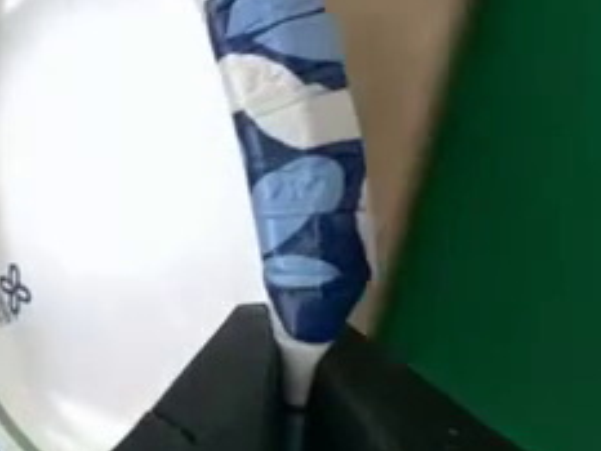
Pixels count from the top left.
the surface at (202, 372) or the surface at (114, 310) nearer to camera
The surface at (202, 372)
What is the true 3D distance from the surface at (34, 349) to the surface at (486, 354)?
About 7.8 inches
Give an estimate of the distance between the surface at (202, 372) and the surface at (292, 6).
About 1.6 inches
What's the camera's distance to the surface at (187, 132)?
About 5.9 inches
